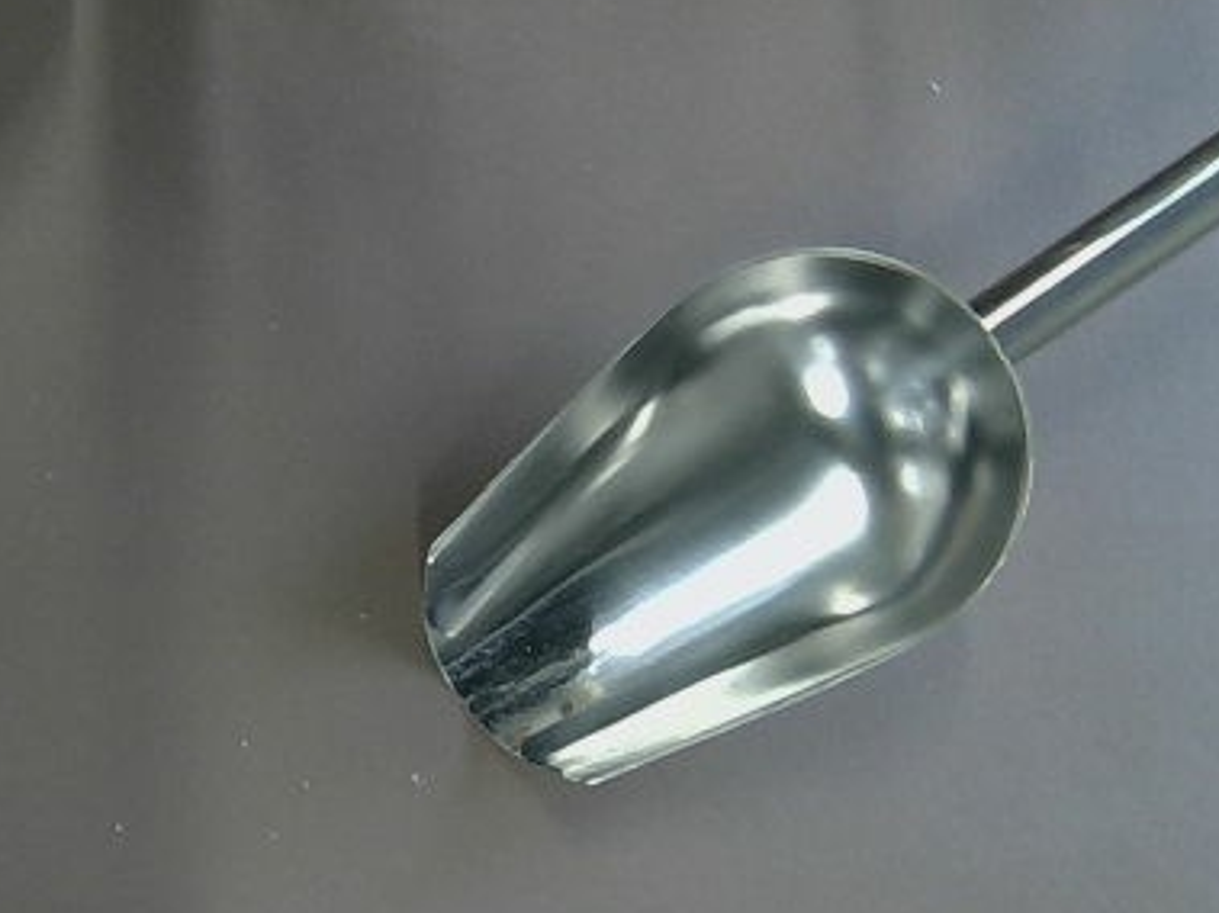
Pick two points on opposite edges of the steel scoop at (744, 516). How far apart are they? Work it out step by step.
Actual size: about 20.5 cm
Edges: (486, 732), (1155, 175)
Apparent size = sqrt((1155 - 486)^2 + (732 - 175)^2) = 871 px
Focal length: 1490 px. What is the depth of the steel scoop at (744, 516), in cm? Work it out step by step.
Depth = focal length * actual size / apparent size = 1490 * 20.5 / 871 = 35.1 cm
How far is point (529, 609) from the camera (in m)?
0.363
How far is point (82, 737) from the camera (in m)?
0.371
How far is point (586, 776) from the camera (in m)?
0.368
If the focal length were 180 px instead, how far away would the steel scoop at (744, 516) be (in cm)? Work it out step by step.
Depth = focal length * actual size / apparent size = 180 * 20.5 / 871 = 4.2 cm
